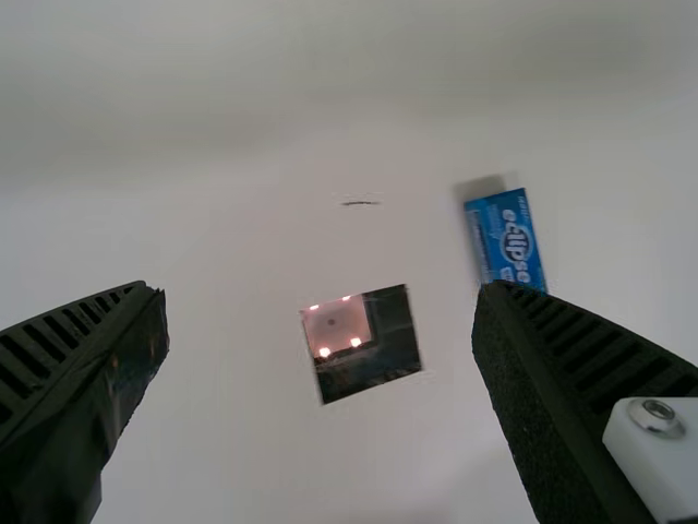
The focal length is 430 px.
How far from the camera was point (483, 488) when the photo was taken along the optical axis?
0.295 metres

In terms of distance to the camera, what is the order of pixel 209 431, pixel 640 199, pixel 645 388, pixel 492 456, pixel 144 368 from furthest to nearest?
pixel 640 199 > pixel 492 456 > pixel 209 431 > pixel 144 368 > pixel 645 388

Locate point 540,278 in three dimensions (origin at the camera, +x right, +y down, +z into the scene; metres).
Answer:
(0.122, 0.015, 0.271)

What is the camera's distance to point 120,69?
223 mm

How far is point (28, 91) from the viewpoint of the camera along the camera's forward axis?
0.211 m

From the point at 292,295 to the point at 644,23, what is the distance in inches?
13.30

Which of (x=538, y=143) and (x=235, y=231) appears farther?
(x=538, y=143)

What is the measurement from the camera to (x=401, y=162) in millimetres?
271

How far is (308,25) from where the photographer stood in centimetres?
25.2

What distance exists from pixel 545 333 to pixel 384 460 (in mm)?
217

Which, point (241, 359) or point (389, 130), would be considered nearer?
point (241, 359)

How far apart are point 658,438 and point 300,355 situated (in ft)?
0.692

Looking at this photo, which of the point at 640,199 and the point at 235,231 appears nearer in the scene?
the point at 235,231

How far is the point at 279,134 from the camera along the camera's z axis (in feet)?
0.815

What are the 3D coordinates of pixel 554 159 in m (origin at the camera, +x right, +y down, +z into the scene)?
(0.148, -0.069, 0.305)

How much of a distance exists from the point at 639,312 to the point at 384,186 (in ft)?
0.770

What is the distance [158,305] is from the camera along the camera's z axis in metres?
0.107

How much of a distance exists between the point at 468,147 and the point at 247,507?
0.864 feet

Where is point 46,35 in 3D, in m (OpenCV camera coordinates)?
(-0.153, -0.111, 0.213)

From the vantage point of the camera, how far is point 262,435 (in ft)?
0.818

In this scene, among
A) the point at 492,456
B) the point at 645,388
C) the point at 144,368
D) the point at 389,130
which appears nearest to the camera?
the point at 645,388

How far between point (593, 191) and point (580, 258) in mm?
51

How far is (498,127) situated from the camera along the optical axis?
0.291m
